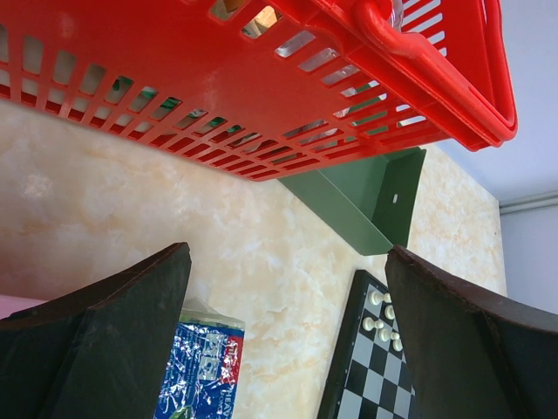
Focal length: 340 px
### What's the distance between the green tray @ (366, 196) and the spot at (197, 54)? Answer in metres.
It's about 0.376 meters.

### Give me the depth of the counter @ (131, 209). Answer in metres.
That's 0.287 meters.

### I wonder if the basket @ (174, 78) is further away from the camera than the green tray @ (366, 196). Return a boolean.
False

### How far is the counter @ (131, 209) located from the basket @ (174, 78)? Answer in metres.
That's roughly 0.139 meters.

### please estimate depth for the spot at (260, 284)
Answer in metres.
Depth: 0.355 meters.

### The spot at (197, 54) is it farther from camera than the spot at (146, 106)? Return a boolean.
False

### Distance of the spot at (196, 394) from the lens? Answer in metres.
0.217 meters or so.

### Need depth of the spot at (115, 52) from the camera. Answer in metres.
Estimated at 0.174 meters.

